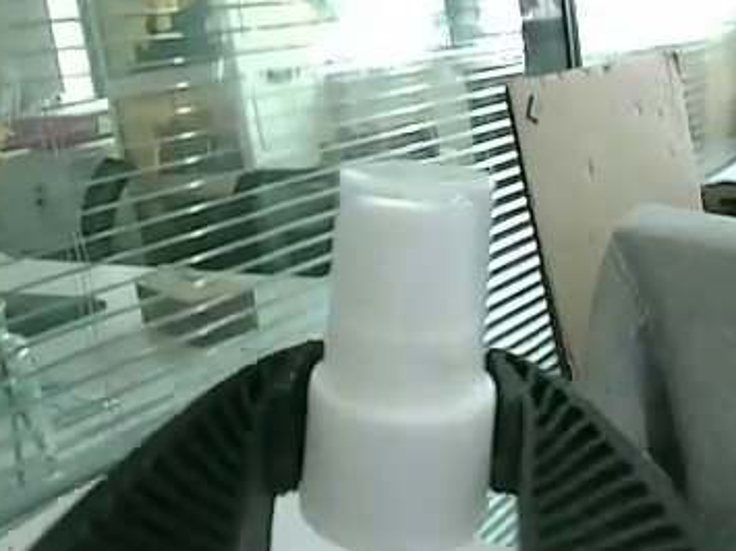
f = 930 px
### How far does pixel (652, 135) lie from the point of view of this shot? (Unit: cm) No need to be exact. Answer in JSON.
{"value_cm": 131}

### How far does pixel (378, 249) lie from the point of view of this shot? (Unit: cm) No need to be exact. Answer in JSON.
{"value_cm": 11}

### How far does pixel (108, 88) lie from the point of view of this shot? (Unit: cm) No need to be exact. Answer in JSON.
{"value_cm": 80}

### How far does pixel (173, 96) lie from the point of view of this shot? (Unit: cm) No need to be exact. Answer in JSON.
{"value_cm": 85}

### How far does pixel (633, 38) lie from the point of view of this shot? (Unit: cm) No need to be exact. Answer in JSON.
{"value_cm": 137}

### How far does pixel (83, 224) lie from the point of view of this shot? (Unit: cm) No need to be exact. Answer in JSON.
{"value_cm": 80}

### Range to pixel (25, 369)? (Unit: cm) No need to be exact. Answer in JSON.
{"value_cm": 78}

